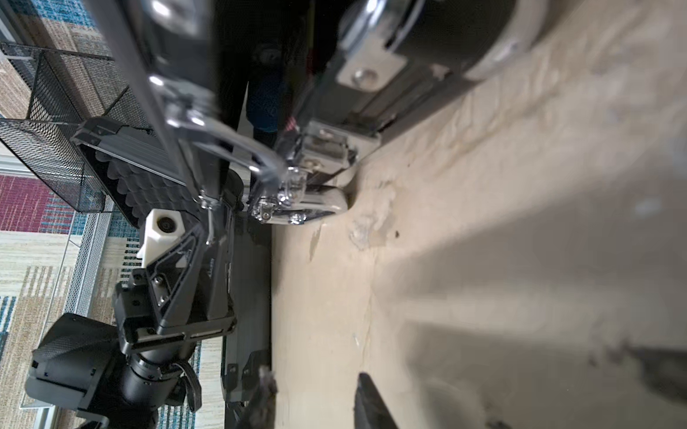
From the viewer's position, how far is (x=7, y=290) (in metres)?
0.600

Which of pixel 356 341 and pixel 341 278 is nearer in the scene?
pixel 356 341

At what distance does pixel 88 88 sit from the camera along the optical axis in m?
0.516

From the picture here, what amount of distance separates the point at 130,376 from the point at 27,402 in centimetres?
57.8

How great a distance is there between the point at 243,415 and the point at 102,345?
0.970ft

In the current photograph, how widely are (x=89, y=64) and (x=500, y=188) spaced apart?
661 millimetres

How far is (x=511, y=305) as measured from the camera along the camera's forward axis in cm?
7.5

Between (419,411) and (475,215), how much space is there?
65 millimetres

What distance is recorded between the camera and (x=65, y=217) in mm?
692

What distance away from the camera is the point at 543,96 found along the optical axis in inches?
2.78

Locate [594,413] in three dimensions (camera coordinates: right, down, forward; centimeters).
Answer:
(4.6, 3.4, 5.9)

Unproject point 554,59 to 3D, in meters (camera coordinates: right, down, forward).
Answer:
(0.045, -0.031, 0.069)

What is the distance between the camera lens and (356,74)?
0.070m

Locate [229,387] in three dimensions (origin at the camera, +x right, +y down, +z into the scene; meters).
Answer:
(-0.127, 0.179, 0.316)

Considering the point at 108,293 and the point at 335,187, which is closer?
the point at 335,187

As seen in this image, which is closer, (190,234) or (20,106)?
(190,234)

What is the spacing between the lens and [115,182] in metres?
0.463

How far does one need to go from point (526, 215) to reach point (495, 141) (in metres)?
0.020

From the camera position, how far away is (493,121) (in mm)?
82

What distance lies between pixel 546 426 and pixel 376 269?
7.7cm

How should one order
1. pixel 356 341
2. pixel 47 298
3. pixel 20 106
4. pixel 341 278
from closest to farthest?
pixel 356 341 → pixel 341 278 → pixel 20 106 → pixel 47 298

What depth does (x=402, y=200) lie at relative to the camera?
120 millimetres

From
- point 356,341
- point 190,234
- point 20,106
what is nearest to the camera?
point 356,341
